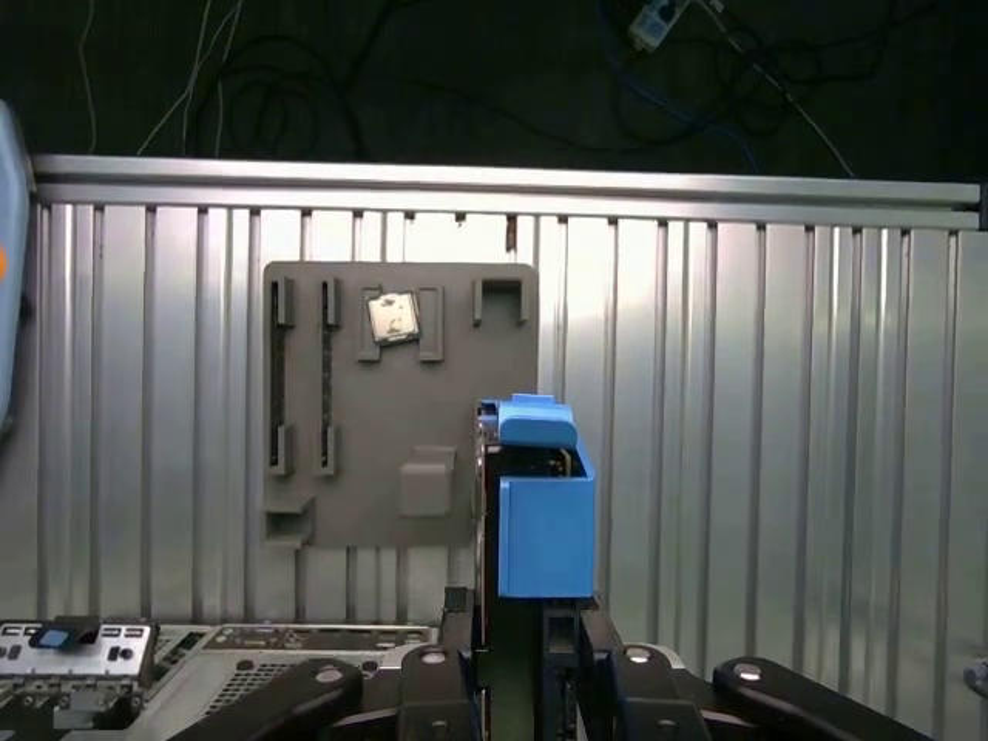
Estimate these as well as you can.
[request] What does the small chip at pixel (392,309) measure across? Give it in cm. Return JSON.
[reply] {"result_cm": 3.6}
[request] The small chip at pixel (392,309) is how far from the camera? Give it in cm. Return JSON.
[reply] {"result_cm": 45.4}
